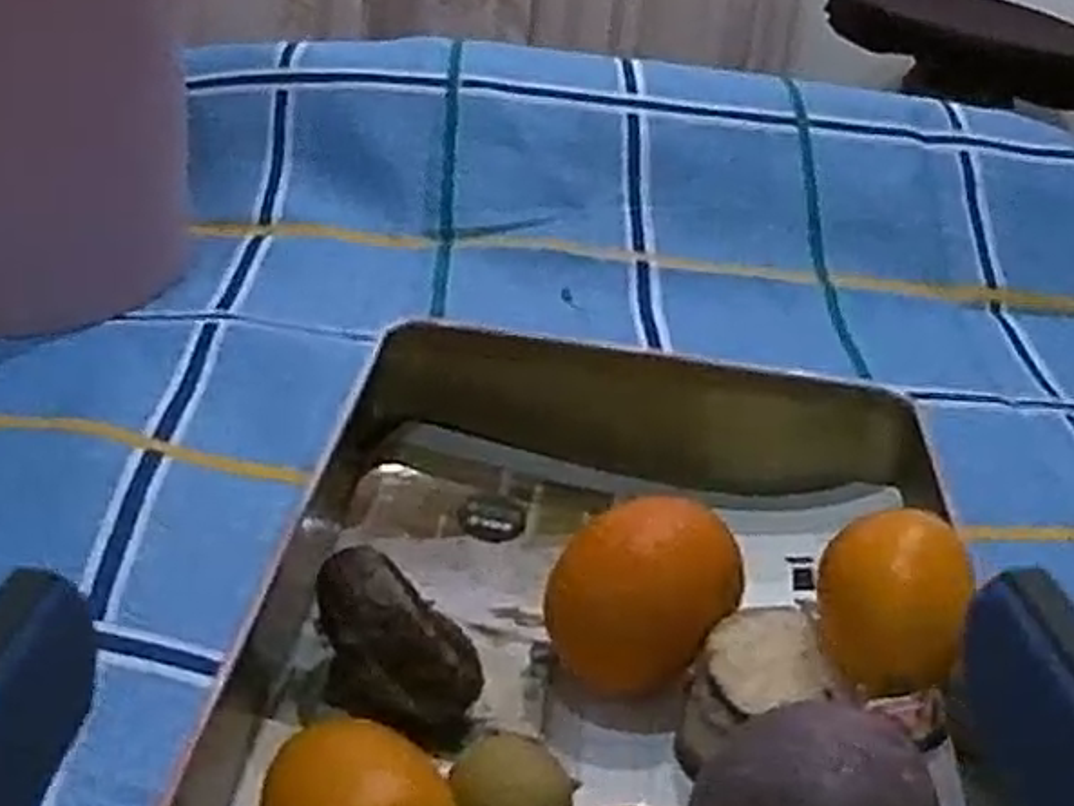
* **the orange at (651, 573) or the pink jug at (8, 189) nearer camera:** orange
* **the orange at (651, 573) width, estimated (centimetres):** 5
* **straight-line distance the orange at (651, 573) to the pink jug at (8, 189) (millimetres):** 242
